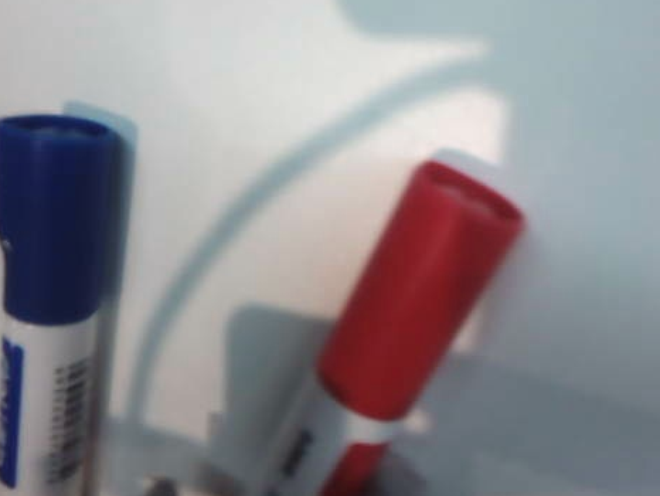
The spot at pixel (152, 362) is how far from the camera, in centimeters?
Around 11.2 centimeters.

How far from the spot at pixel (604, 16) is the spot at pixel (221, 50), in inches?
Looks like 2.0 inches.

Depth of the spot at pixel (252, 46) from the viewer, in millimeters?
Looks like 90 millimeters.

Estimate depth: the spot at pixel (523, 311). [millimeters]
87 millimeters, roughly.

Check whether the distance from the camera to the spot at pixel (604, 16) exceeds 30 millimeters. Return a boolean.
True

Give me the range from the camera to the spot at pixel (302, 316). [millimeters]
Around 99 millimeters.

